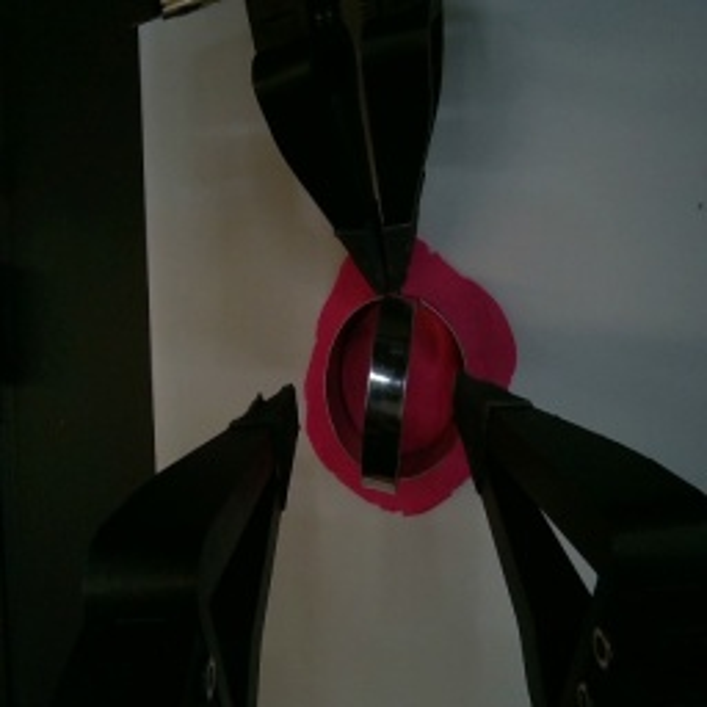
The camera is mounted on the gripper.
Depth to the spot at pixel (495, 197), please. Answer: Maybe 18.6 cm.
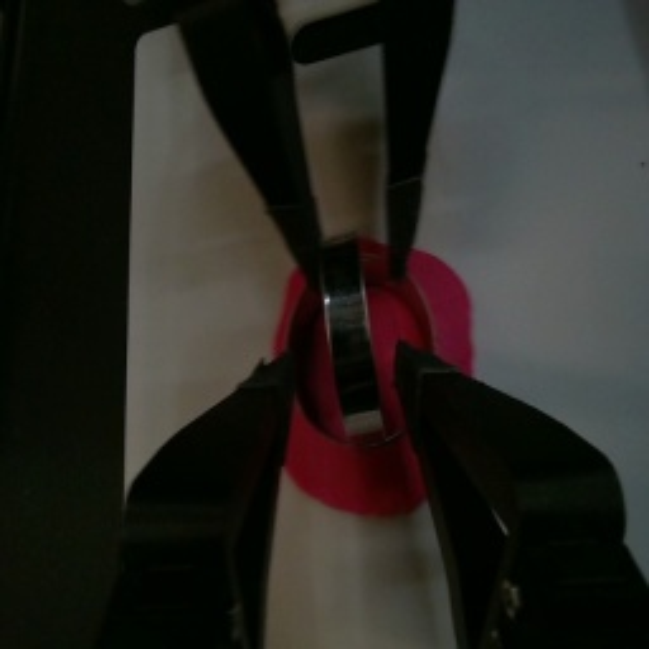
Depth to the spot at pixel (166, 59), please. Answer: Maybe 21.8 cm.
